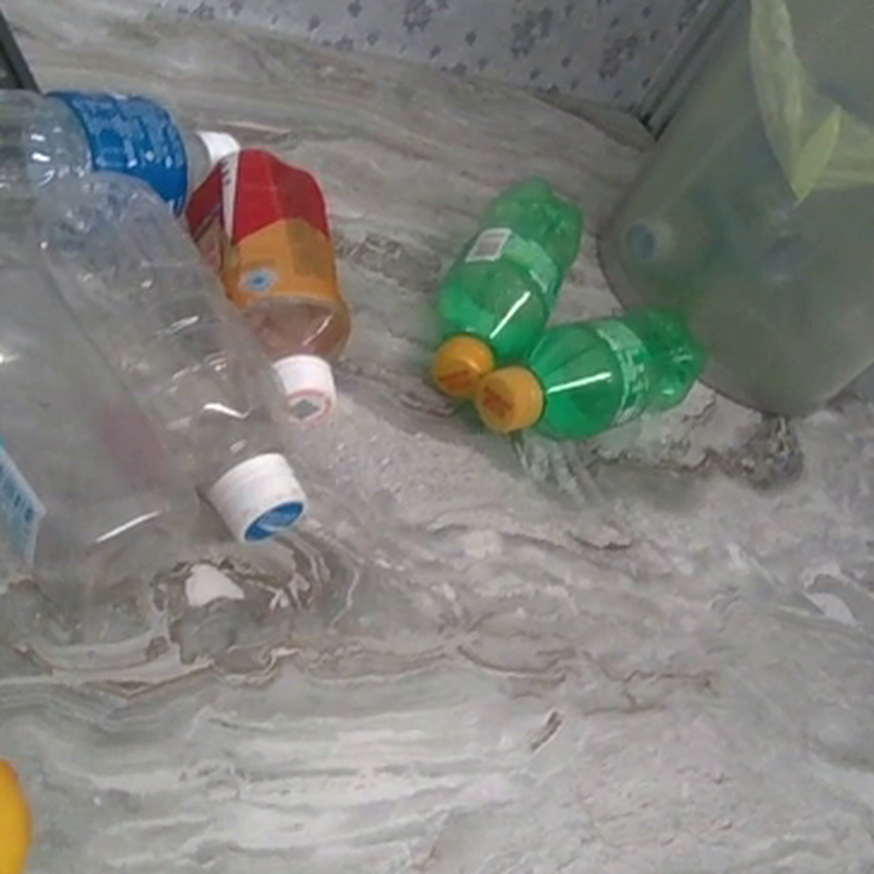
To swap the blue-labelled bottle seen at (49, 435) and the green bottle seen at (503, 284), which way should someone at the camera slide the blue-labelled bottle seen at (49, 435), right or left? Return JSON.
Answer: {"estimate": "right"}
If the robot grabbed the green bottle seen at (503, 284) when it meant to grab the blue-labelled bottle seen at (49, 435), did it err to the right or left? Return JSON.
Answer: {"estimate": "right"}
